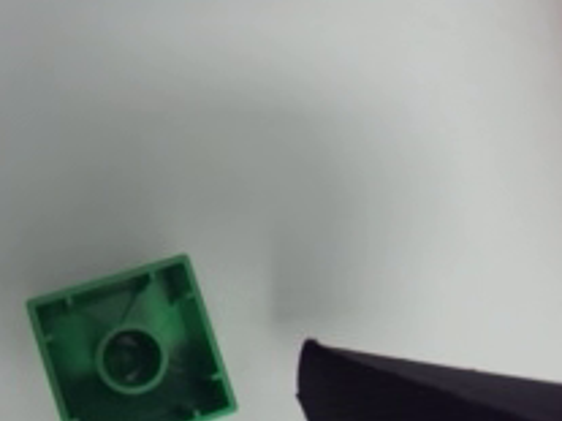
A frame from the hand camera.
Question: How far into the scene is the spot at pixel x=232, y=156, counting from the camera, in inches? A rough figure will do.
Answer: Roughly 6 in.

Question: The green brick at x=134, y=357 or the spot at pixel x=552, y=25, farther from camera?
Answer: It would be the spot at pixel x=552, y=25.

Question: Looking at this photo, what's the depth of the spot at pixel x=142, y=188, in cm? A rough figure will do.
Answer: Approximately 14 cm.

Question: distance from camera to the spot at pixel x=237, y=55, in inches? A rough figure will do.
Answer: I'd estimate 6 in.

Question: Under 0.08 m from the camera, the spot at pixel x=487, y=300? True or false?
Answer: false

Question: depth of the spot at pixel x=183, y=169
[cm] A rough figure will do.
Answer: It's about 14 cm away.

